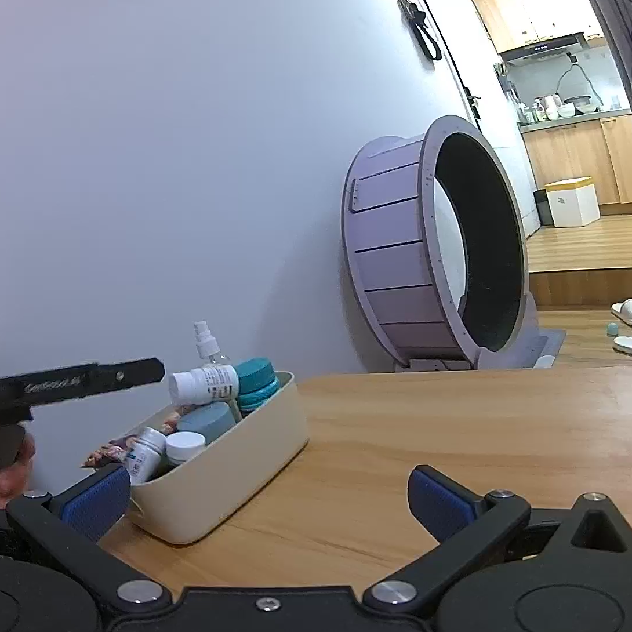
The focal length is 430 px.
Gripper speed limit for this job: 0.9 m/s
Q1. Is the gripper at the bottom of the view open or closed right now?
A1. It's open.

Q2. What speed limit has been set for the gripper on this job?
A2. 0.9 m/s

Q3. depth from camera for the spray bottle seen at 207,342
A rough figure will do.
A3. Close to 46 cm.

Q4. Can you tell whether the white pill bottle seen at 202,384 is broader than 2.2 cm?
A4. Yes

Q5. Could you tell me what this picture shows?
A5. A black gripper faces a wooden table holding a cream bin of bottles and jars, with a big purple-grey wheel-like ring by the wall and a kitchen area in the background.

